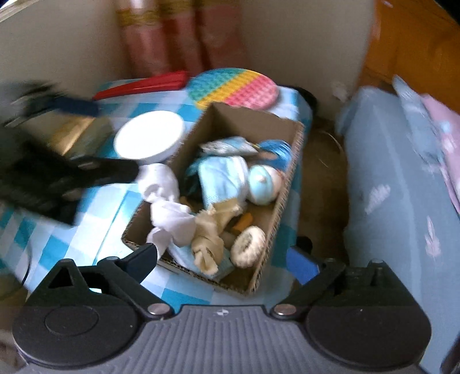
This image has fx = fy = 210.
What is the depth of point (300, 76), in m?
0.943
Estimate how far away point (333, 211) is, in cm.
82.3
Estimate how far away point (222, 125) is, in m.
0.304
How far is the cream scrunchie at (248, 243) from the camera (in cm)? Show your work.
Real size ≈ 4.6 cm
Edge pixels: (237, 267), (258, 227)
Apparent size = sqrt((258 - 237)^2 + (267 - 227)^2) = 45 px
Depth = focal length * real size / apparent size = 210 * 4.6 / 45 = 21.5 cm
